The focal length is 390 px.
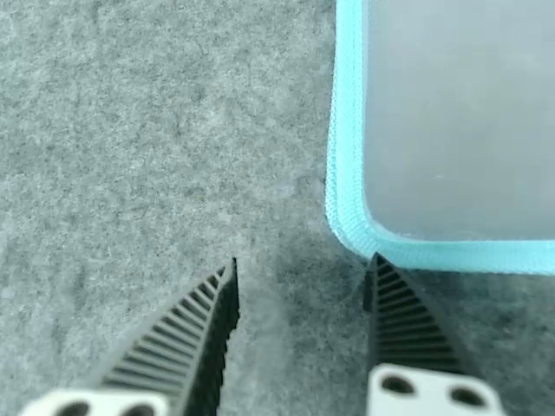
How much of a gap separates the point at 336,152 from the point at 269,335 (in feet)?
0.243

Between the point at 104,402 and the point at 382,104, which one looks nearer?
the point at 104,402

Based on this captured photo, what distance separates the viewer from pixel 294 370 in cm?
14.0

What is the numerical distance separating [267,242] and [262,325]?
0.032 meters

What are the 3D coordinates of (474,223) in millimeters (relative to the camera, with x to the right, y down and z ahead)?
(74, 5, 147)

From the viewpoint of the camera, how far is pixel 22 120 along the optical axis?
18.8cm

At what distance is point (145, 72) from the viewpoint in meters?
0.186

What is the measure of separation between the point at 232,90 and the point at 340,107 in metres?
0.052

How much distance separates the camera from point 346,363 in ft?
0.455

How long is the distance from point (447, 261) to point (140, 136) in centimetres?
13.6

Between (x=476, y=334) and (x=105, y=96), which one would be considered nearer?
(x=476, y=334)

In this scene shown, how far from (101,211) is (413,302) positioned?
13.1 cm

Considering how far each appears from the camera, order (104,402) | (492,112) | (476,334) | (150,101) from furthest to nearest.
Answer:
(150,101) → (492,112) → (476,334) → (104,402)

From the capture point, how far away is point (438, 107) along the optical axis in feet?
0.529

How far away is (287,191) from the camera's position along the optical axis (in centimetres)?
16.0

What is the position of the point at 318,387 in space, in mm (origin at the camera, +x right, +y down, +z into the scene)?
(15, 63, 138)

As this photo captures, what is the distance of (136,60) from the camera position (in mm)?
189

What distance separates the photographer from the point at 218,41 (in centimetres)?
18.6

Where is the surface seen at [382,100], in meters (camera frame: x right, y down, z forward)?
(0.045, -0.046, 0.165)

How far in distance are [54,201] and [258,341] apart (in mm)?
109

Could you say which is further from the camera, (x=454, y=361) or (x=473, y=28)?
(x=473, y=28)

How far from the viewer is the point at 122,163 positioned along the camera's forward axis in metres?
0.174

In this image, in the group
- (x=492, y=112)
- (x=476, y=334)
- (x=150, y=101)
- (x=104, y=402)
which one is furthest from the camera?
(x=150, y=101)
